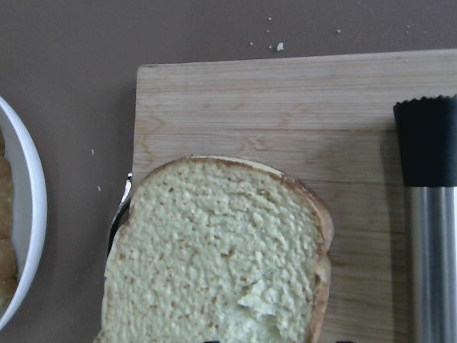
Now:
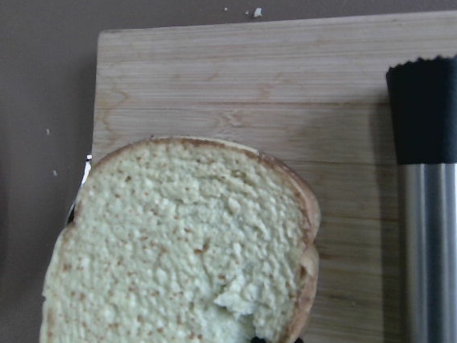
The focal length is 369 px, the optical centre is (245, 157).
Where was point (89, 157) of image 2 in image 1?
[129, 175]
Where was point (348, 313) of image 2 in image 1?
[361, 315]
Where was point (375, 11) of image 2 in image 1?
[383, 45]
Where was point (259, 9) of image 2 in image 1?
[281, 43]
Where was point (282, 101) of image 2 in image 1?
[300, 128]
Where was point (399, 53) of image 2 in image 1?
[403, 87]
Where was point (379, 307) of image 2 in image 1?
[388, 310]
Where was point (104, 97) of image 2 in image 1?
[143, 123]
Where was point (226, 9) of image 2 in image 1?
[252, 43]
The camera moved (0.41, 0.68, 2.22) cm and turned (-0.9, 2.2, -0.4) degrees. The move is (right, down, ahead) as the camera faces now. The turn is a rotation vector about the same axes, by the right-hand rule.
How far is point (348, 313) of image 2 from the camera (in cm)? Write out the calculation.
In image 1: (361, 315)
Lens distortion: small
With the camera's turn undone = (361, 315) rotated by (0.9, -2.2, 0.4) degrees = (344, 307)
Parallax in y = 307 - 313 = -6 px, too small to triangulate
Depth by eye ≈ 14.1 cm
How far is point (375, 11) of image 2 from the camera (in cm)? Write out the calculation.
In image 1: (383, 45)
Lens distortion: small
With the camera's turn undone = (383, 45) rotated by (0.9, -2.2, 0.4) degrees = (368, 41)
Parallax in y = 41 - 11 = 30 px
Pixels from centre = 41 - 157 = -116 px
Depth = (focal length · move down - pixels from centre · move ahead) / parallax = (369 · 0.68 - (-116) · 2.22) / 30 = (250.92 - (-257.52)) / 30 = 508.44 / 30 = 16.9 cm
